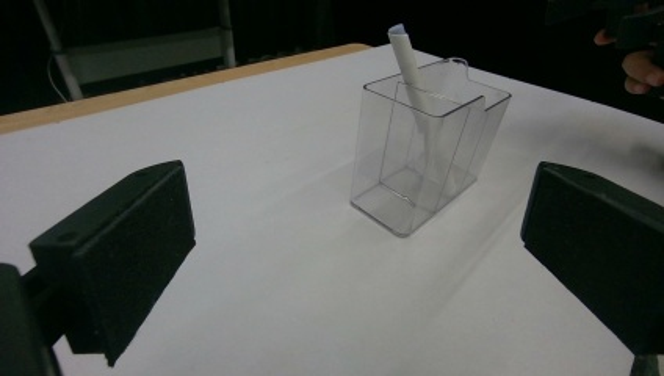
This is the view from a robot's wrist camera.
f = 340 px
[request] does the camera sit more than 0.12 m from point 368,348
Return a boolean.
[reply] true
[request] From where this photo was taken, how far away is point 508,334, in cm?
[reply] 20.2 cm
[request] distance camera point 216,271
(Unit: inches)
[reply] 9.0 in
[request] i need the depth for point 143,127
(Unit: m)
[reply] 0.374 m
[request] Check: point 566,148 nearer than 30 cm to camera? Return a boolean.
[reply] false
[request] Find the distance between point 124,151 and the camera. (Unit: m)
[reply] 0.335 m
